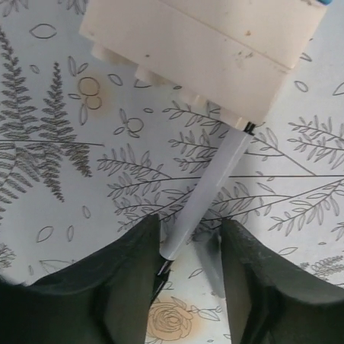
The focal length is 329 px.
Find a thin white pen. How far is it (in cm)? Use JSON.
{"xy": [214, 183], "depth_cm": 14.4}
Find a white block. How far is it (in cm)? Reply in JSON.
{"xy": [202, 53], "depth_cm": 9.8}
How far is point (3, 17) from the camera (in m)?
0.129
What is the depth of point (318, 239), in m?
0.151
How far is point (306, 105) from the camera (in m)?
0.131
